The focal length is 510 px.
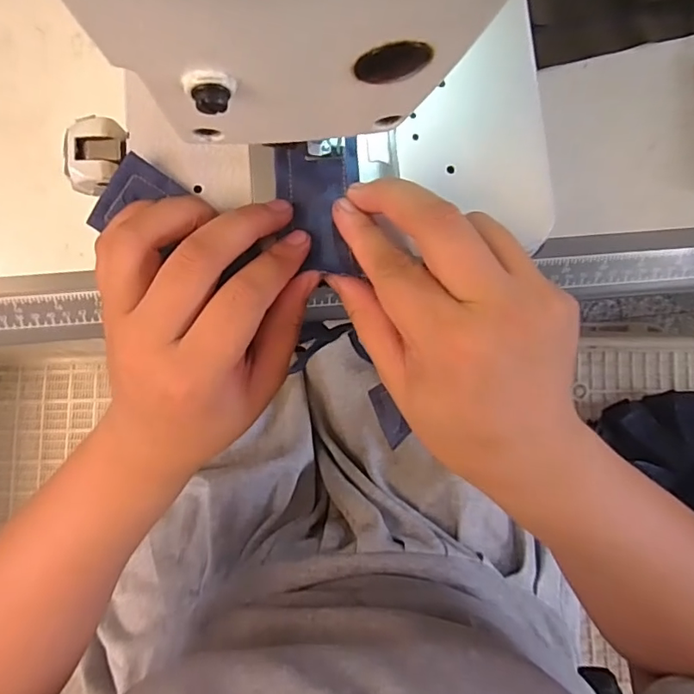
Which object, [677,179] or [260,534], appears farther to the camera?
[260,534]

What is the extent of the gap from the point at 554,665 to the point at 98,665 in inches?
15.15

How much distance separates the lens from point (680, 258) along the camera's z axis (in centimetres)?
35.3

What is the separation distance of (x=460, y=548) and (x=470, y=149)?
13.42 inches

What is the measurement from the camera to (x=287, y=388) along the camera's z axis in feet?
1.679

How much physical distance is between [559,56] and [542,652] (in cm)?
42.6

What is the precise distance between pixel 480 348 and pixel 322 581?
0.290 metres

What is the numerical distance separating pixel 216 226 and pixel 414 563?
31.9cm

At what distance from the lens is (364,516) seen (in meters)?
0.442

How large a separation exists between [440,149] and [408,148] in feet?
0.046

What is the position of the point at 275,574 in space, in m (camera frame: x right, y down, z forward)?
(-0.055, 0.166, 0.416)

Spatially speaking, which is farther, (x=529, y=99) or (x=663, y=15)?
(x=663, y=15)

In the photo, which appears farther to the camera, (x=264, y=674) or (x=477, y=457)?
(x=264, y=674)

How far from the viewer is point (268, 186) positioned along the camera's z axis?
0.214 m

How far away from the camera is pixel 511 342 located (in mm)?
180

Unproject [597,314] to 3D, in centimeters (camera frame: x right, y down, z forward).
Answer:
(52.7, -8.0, 110.9)

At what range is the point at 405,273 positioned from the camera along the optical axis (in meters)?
0.189

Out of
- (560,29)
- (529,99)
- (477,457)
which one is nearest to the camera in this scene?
(477,457)

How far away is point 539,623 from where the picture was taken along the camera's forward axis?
442 millimetres

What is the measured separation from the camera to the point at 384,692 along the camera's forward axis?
0.268 metres

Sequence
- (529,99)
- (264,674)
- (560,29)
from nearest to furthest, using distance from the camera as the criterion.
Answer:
1. (529,99)
2. (264,674)
3. (560,29)

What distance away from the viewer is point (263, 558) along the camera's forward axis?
16.89 inches

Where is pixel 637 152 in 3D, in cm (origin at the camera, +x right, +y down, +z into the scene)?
(19.5, -13.3, 33.9)
